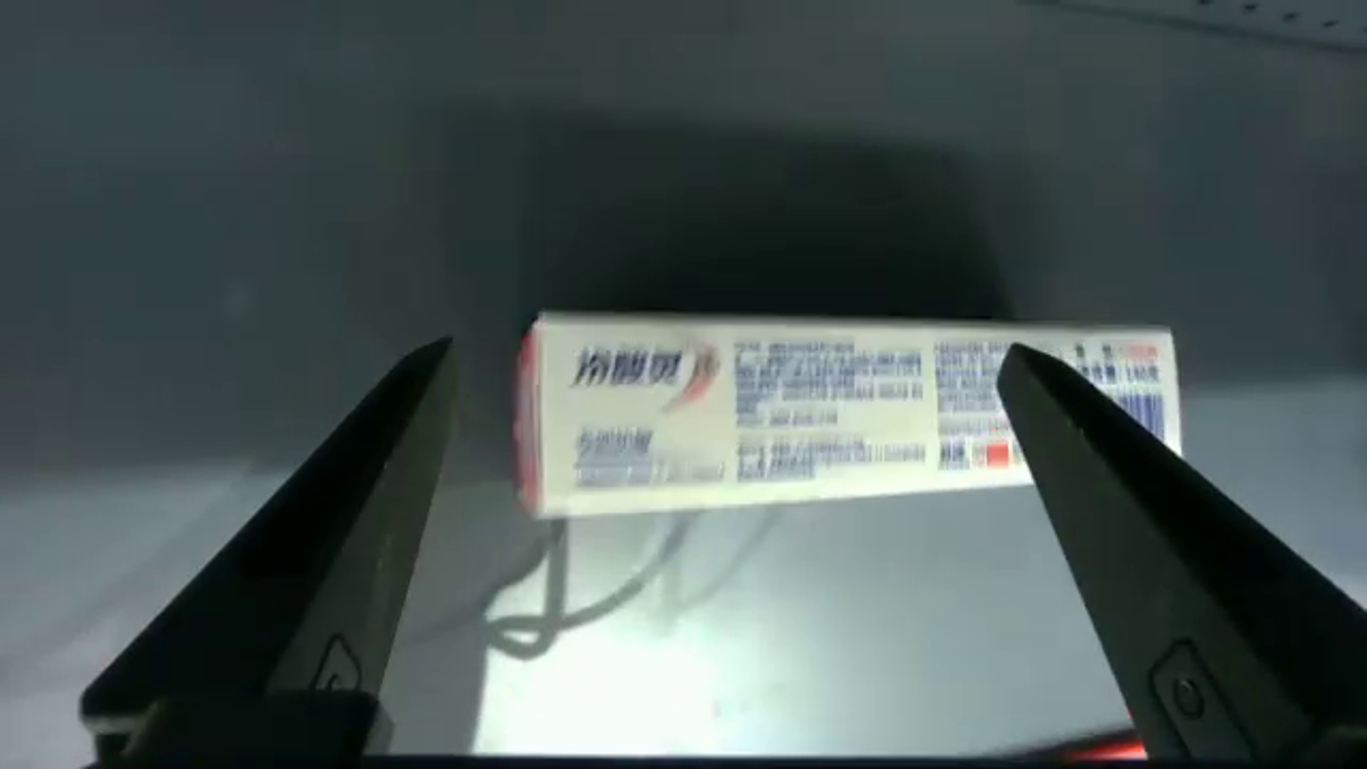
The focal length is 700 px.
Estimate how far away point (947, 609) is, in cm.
24.9
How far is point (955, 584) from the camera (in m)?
0.251
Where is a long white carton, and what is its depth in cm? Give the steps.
Pixel: (690, 413)
Endpoints: (847, 321), (847, 496)
Size in pixels = 496 − 321 = 175 px
True size ≈ 4.5 cm
Distance from the camera = focal length × true size / size in pixels = 700 × 4.5 / 175 = 18.0 cm
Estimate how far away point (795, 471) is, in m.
0.175
